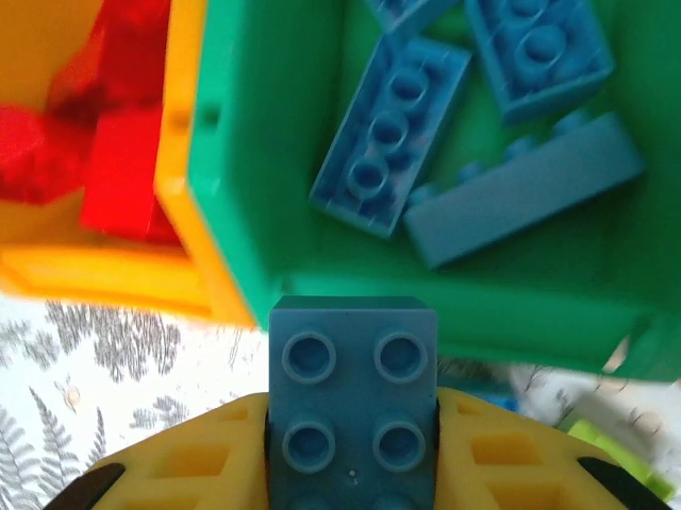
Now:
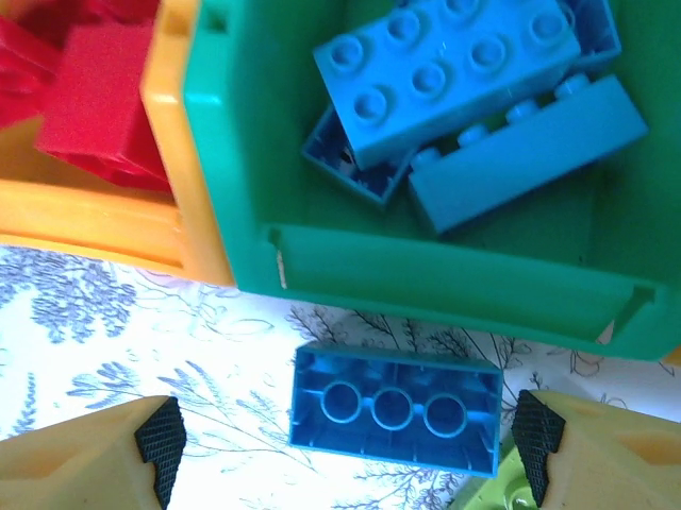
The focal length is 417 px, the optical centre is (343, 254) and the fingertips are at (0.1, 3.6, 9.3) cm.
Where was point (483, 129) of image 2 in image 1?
[480, 165]
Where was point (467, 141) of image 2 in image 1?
[462, 179]
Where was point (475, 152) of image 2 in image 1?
[470, 190]
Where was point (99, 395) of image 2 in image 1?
[157, 425]
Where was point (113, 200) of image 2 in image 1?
[148, 259]
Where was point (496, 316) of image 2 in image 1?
[500, 344]
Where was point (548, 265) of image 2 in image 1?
[546, 298]
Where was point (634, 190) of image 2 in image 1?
[638, 215]
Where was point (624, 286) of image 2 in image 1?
[624, 315]
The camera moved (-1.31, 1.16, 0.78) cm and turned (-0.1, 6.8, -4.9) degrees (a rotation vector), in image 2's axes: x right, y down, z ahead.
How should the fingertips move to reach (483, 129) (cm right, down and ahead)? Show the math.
Same point in image 1: (480, 165)
Lens distortion: small
Corrected for the turn = (480, 165) rotated by (0.1, -6.8, 4.9) degrees = (434, 177)
Shift in x = 434 - 483 = -49 px
Pixels from centre = 434 - 343 = 91 px
Depth = (focal length * move right - pixels from centre * move ahead) / shift = (417 * (-1.31) - 91 * 0.78) / (-49) = (-546.27 - 70.98) / (-49) = -617.25 / (-49) = 12.6 cm
Right of the camera = (x - centre x) * depth / focal length = (483 - 343) * 12.6 / 417 = 4.2 cm
Down from the camera = (y - centre y) * depth / focal length = (129 - 254) * 12.6 / 417 = -3.8 cm
Offset = (right, down, depth) - fingertips = (4.2, -3.8, 12.6) - (0.1, 3.6, 9.3) = (4.1, -7.4, 3.3) cm
If I closed now, would that point be between the fingertips? no
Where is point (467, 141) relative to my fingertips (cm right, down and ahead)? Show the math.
Same point in image 1: (462, 179)
Lens distortion: small
Corrected for the turn = (462, 179) rotated by (0.1, -6.8, 4.9) degrees = (416, 188)
Shift in x = 416 - 467 = -51 px
Pixels from centre = 416 - 343 = 73 px
Depth = (focal length * move right - pixels from centre * move ahead) / shift = (417 * (-1.31) - 73 * 0.78) / (-51) = (-546.27 - 56.94) / (-51) = -603.21 / (-51) = 11.8 cm
Right of the camera = (x - centre x) * depth / focal length = (467 - 343) * 11.8 / 417 = 3.5 cm
Down from the camera = (y - centre y) * depth / focal length = (141 - 254) * 11.8 / 417 = -3.2 cm
Offset = (right, down, depth) - fingertips = (3.5, -3.2, 11.8) - (0.1, 3.6, 9.3) = (3.4, -6.8, 2.5) cm
If I closed now, would that point be between the fingertips? no
